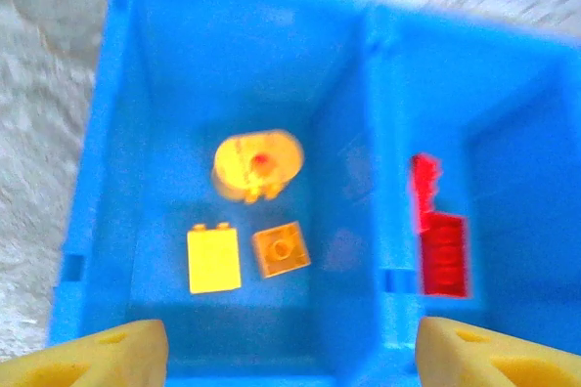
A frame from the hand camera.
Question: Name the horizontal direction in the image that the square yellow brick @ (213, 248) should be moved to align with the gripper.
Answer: right

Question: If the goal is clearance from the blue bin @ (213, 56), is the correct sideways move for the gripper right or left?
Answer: right

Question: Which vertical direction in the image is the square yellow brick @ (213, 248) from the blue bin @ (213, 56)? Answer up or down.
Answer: down

